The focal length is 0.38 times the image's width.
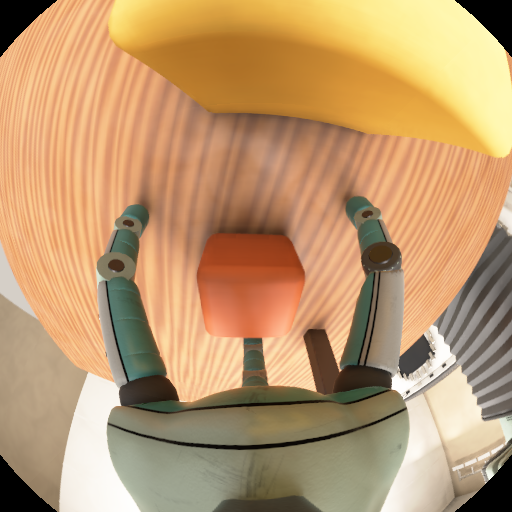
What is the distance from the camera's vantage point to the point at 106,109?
0.077 meters

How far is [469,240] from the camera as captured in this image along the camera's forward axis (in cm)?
15.3

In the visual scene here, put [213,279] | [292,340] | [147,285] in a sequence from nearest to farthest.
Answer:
1. [213,279]
2. [147,285]
3. [292,340]

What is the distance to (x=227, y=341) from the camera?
8.19 inches

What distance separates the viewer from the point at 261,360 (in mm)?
140

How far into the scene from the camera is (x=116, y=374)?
0.123 feet

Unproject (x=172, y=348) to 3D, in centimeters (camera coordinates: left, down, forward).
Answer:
(10.8, 11.9, 21.7)

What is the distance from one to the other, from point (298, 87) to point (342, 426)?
7.6cm

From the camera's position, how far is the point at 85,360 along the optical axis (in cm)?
27.2

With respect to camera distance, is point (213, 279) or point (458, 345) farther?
point (458, 345)

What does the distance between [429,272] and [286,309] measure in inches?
8.23

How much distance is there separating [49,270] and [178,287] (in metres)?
0.186

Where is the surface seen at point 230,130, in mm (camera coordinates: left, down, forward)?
(15, -74, 98)

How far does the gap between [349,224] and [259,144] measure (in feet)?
0.288

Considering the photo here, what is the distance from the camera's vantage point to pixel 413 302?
20.3cm

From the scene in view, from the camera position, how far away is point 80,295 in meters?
0.164

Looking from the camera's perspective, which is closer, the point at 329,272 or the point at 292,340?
the point at 329,272

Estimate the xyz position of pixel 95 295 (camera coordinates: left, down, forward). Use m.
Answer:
(0.180, 0.044, 0.164)

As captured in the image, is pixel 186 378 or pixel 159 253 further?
pixel 186 378

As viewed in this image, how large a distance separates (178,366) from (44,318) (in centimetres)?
29.1

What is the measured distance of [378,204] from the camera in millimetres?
128

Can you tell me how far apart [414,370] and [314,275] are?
153.0 cm

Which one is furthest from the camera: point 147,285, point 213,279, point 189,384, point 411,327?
point 189,384
